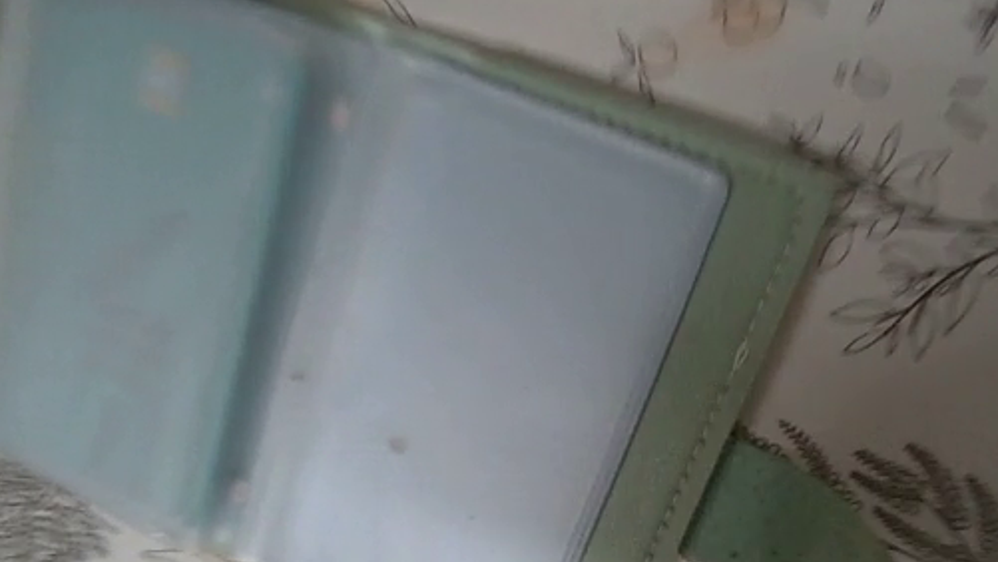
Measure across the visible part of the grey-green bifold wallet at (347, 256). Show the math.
Real size ≈ 9.9 cm
Opposite edges: (247, 559), (423, 31)
Size in the image = √((423 − 247)² + (559 − 31)²) = 557 px
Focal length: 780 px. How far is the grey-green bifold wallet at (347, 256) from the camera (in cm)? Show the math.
Depth = focal length × real size ÷ size in the image = 780 × 9.9 ÷ 557 = 13.9 cm
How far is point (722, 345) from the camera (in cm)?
12.2
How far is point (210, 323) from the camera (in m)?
0.138
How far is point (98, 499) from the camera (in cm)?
14.9
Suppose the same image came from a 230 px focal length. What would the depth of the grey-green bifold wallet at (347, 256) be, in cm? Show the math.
Depth = focal length × real size ÷ size in the image = 230 × 9.9 ÷ 557 = 4.1 cm
